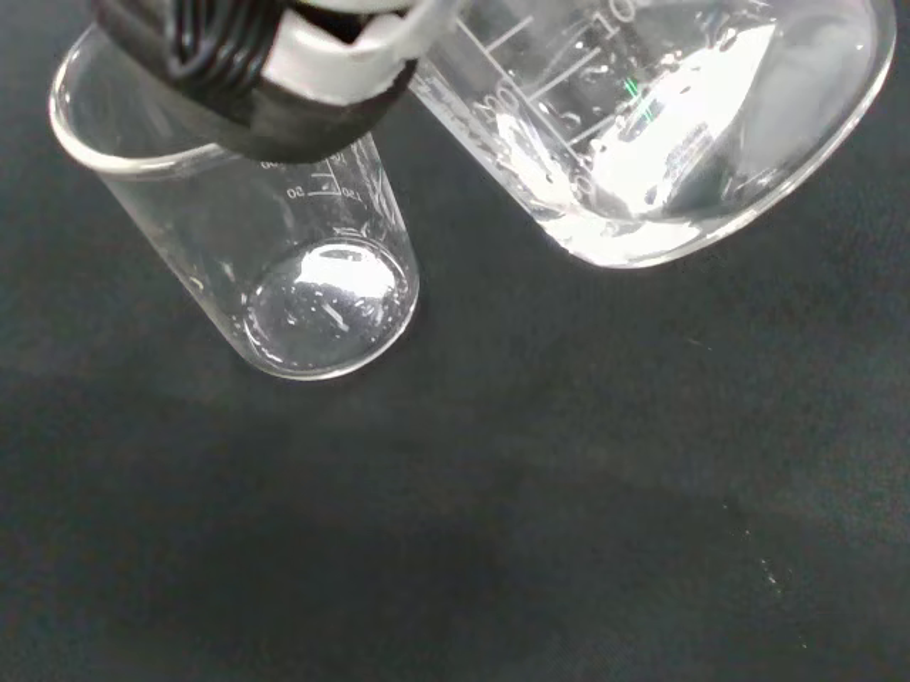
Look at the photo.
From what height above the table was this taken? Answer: The camera is at 21.3 cm.
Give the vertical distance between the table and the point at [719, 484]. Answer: It's 0.0 cm up.
